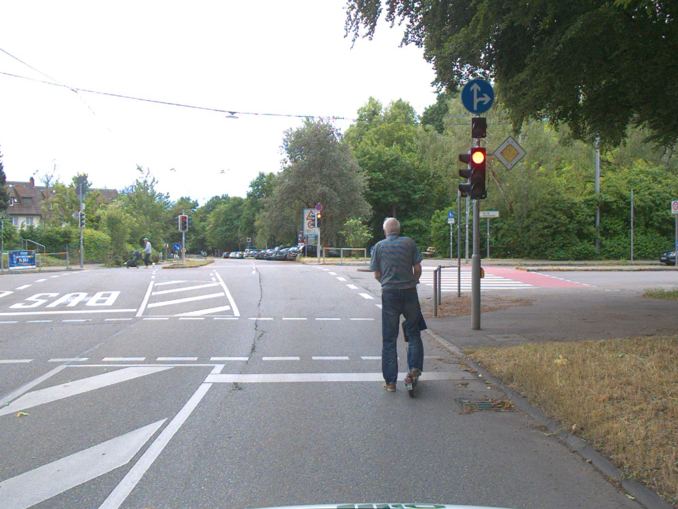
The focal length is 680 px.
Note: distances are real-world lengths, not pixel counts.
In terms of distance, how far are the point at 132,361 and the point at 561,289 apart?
16159 millimetres

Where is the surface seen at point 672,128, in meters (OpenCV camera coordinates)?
(8.70, -3.14, 17.64)

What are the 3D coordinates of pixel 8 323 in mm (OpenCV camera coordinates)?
(-6454, 1286, 13525)

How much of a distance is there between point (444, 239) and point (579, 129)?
90.3ft

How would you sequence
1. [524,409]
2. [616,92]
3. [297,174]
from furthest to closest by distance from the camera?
[297,174]
[616,92]
[524,409]

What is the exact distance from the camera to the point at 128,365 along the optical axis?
28.7 feet

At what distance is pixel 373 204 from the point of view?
202 ft

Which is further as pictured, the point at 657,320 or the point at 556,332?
the point at 657,320

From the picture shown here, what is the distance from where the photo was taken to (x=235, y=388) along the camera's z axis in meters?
7.45

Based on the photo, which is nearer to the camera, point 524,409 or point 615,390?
point 615,390

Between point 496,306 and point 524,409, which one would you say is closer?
point 524,409

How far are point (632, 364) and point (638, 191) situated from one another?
3946cm

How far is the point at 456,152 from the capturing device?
43.0 metres

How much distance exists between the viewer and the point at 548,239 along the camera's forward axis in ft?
138

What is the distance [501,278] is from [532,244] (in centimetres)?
1671

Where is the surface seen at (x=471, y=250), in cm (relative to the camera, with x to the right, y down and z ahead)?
(857, -25, 4411)

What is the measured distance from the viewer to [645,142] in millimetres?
18430

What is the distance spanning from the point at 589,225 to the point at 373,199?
23.0m

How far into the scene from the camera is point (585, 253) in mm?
42301

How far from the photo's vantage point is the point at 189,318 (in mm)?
14064

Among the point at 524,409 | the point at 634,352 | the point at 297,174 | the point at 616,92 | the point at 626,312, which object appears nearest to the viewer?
the point at 524,409

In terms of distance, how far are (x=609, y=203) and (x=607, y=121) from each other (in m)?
29.1

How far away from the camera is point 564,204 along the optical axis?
42.1 metres
